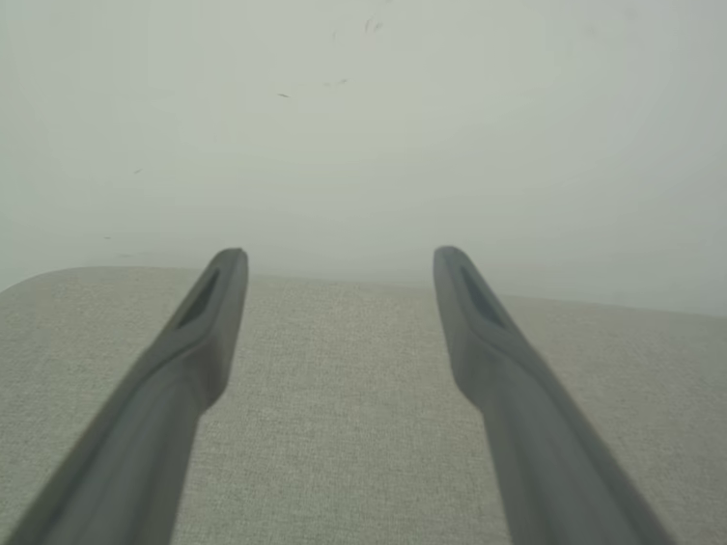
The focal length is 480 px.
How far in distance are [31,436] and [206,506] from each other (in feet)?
0.436

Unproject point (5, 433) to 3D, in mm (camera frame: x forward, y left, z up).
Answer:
(308, 232, -105)

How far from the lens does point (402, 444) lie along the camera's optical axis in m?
0.317

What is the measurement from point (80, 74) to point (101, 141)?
0.295 ft

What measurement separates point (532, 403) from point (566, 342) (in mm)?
396

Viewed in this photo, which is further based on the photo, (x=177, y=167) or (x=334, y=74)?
(x=177, y=167)

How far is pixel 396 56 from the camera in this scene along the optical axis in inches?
21.99

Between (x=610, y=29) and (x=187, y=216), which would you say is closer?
(x=610, y=29)

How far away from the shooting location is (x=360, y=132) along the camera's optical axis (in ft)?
1.997

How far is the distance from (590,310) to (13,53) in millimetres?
765

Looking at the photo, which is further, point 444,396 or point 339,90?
point 339,90

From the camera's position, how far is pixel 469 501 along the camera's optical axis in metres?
0.286

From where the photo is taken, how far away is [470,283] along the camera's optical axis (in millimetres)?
91

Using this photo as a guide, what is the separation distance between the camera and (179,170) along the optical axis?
65.2cm

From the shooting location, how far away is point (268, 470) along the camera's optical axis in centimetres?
29.5

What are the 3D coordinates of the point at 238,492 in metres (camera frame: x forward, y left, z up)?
(0.281, 0.071, -0.125)

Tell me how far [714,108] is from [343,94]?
18.48 inches

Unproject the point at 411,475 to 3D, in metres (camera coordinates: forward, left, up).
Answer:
(0.299, -0.029, -0.122)

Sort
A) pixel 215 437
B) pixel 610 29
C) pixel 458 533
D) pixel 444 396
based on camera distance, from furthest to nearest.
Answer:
1. pixel 610 29
2. pixel 444 396
3. pixel 215 437
4. pixel 458 533

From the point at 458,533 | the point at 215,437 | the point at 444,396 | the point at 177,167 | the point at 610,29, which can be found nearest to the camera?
the point at 458,533

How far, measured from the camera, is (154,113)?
612mm

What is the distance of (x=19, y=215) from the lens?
2.311 feet

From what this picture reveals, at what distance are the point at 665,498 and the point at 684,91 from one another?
50.1 centimetres
